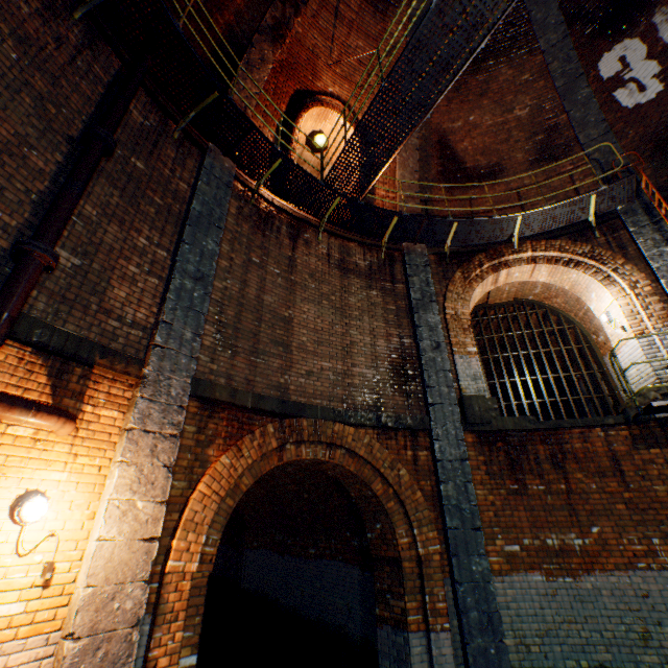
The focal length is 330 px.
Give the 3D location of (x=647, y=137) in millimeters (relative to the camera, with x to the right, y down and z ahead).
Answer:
(8048, -5048, 8570)

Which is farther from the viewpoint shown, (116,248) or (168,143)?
(168,143)

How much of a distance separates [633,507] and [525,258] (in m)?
6.05

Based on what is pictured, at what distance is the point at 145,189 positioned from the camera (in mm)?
5375

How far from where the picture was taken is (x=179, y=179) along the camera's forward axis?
609 centimetres

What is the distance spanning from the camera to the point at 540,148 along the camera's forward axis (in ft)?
32.7

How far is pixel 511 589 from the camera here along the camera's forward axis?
580cm

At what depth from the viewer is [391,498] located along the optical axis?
20.3ft

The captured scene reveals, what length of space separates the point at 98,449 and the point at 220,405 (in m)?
1.71

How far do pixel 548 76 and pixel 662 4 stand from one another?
97.1 inches

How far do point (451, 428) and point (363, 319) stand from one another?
3.05m

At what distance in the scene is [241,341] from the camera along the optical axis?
19.6ft

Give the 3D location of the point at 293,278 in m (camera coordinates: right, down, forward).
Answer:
(-0.90, -1.25, 7.50)

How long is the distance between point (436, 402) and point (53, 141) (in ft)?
24.7

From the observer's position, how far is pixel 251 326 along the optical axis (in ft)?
20.5

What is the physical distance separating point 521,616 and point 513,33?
14.4 meters

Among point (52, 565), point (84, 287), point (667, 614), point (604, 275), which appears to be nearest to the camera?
point (52, 565)

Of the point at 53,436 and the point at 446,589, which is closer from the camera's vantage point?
the point at 53,436

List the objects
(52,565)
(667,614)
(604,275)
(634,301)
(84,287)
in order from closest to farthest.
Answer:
(52,565)
(84,287)
(667,614)
(634,301)
(604,275)

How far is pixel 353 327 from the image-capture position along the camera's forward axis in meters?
7.73

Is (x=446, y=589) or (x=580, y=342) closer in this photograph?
(x=446, y=589)

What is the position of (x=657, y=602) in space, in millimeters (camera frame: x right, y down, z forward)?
(5301, 4410, 5480)

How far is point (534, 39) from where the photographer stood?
9727 mm
